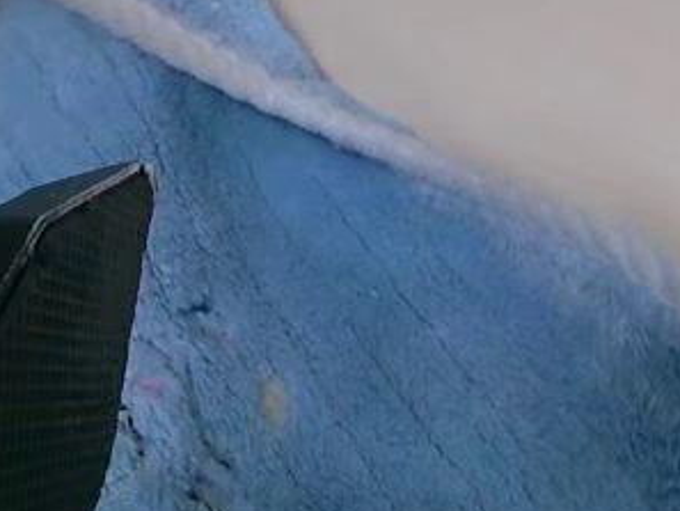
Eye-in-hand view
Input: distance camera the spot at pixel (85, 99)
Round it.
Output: 18 cm
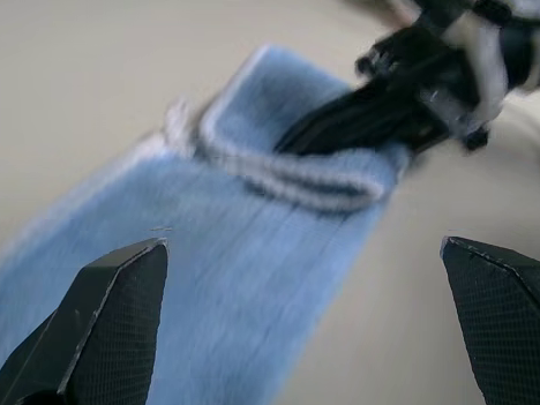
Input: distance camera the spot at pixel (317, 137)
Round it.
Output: 25 cm
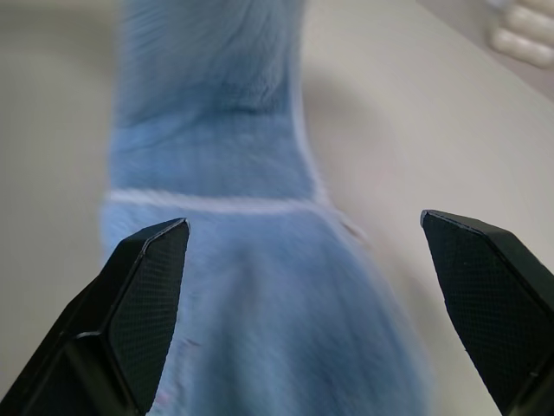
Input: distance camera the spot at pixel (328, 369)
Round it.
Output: 12 cm
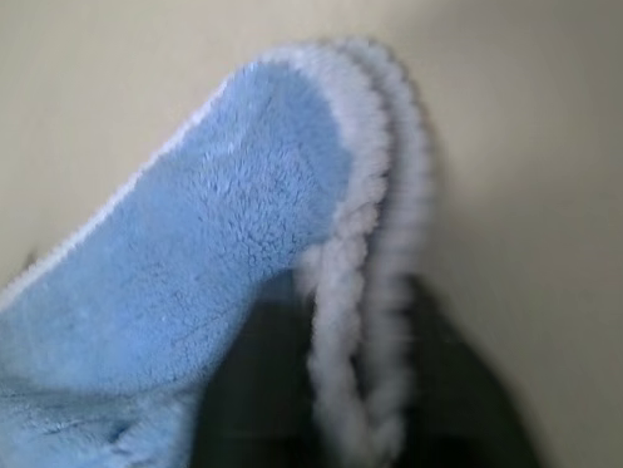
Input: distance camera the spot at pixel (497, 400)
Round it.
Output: 6 cm
